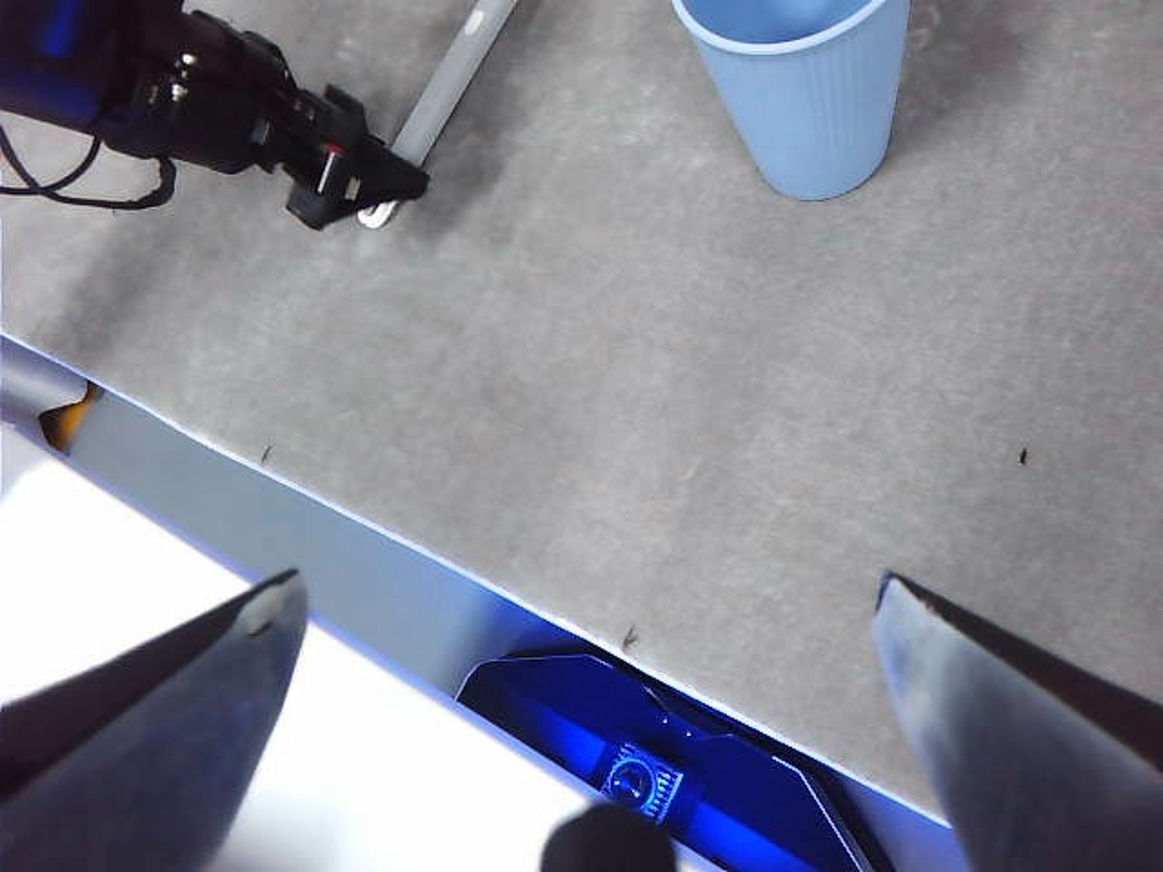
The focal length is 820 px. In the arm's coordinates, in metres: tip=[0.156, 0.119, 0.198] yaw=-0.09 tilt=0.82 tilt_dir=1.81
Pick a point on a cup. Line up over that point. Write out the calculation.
Cup: at (811, 93)
Spot straight below the gripper: (758, 696)
Gap right in the image ≈ 0.042 m
Gap up in the image ≈ 0.191 m
Image right, in the arm's axes = (cos(yaw), sin(yaw)) = (cos(-0.09), sin(-0.09)) = (0.996, -0.090)
Image up, in the arm's axes = (-sin(yaw), cos(yaw)) = (0.090, 0.996)
Move = gap right × image right + gap up × image up = 0.042 × (0.996, -0.090) + 0.191 × (0.090, 0.996) = (0.059, 0.186) m
Goal = tip + move = (0.156, 0.119) + (0.059, 0.186) = (0.215, 0.305) m
Distance to move = √(0.059² + 0.186²) = 0.195 m
Lined up before the move (within 0.02 m)? 0.195 ≥ 0.02, so no
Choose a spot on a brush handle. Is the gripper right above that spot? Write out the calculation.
Brush handle: at (453, 75)
Spot straight below the gripper: (758, 696)
Gap right in the image ≈ -0.140 m
Gap up in the image ≈ 0.322 m
Image right, in the arm's axes = (cos(yaw), sin(yaw)) = (cos(-0.09), sin(-0.09)) = (0.996, -0.090)
Image up, in the arm's axes = (-sin(yaw), cos(yaw)) = (0.090, 0.996)
Move = gap right × image right + gap up × image up = -0.140 × (0.996, -0.090) + 0.322 × (0.090, 0.996) = (-0.110, 0.333) m
Goal = tip + move = (0.156, 0.119) + (-0.110, 0.333) = (0.046, 0.452) m
Distance to move = √((-0.110)² + 0.333²) = 0.351 m
Lined up (within 0.02 m)? 0.351 ≥ 0.02, so no
